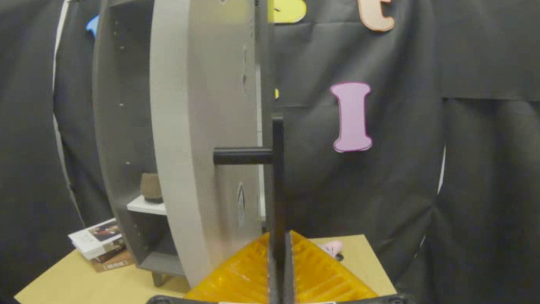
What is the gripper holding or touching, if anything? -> It isn't clear that the gripper is holding anything, though its orange fingers are close to the edge of an upright grey panel.
Given the pale shelf at 147,205 and the spot at 359,174, return the one closer to the camera. -> The pale shelf at 147,205
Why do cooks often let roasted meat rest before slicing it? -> Resting helps the meat keep more of its juices when it is cut.
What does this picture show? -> A gripper with orange fingers is in front of a grey cabinet on a light wooden table, with black sheeting hung behind it.
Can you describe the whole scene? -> A grey cabinet with shelves stands on a light wooden table, and a gripper with orange fingers reaches in from the bottom of the view. Black sheeting covers the background, with colourful letter-like cutouts on it. A few small items sit on the table and on a shelf.
